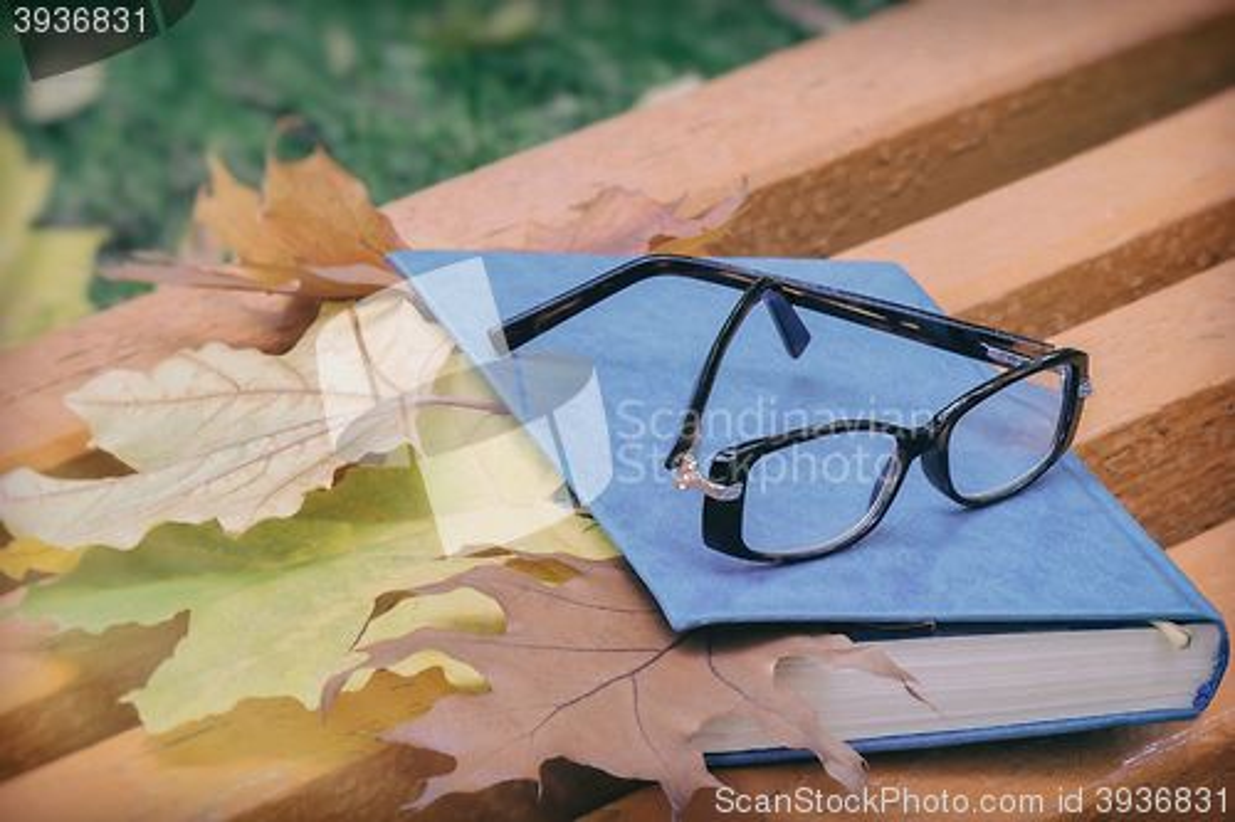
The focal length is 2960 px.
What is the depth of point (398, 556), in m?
0.712
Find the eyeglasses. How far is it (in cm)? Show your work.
Location: (848, 452)
Opposite edges: (492, 334), (1070, 443)
Span in pixels = √((1070 − 492)² + (443 − 334)²) = 588 px
Physical span ≈ 14.5 cm
Distance from the camera = focal length × physical span / span in pixels = 2960 × 14.5 / 588 = 73.0 cm
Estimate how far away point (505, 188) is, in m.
0.907
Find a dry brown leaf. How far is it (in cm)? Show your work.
Location: (606, 687)
Opposite edges: (334, 677), (912, 692)
Span in pixels = √((912 − 334)² + (692 − 677)²) = 578 px
Physical span ≈ 13.1 cm
Distance from the camera = focal length × physical span / span in pixels = 2960 × 13.1 / 578 = 67.1 cm
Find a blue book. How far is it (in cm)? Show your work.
Location: (912, 578)
Opposite edges: (401, 253), (1194, 712)
Span in pixels = √((1194 − 401)² + (712 − 253)²) = 916 px
Physical span ≈ 21.9 cm
Distance from the camera = focal length × physical span / span in pixels = 2960 × 21.9 / 916 = 70.8 cm
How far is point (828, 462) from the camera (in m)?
0.727
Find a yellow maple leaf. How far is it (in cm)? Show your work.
Location: (282, 235)
Opposite edges: (107, 272), (391, 225)
Span in pixels = √((391 − 107)² + (272 − 225)²) = 288 px
Physical span ≈ 7.9 cm
Distance from the camera = focal length × physical span / span in pixels = 2960 × 7.9 / 288 = 81.2 cm
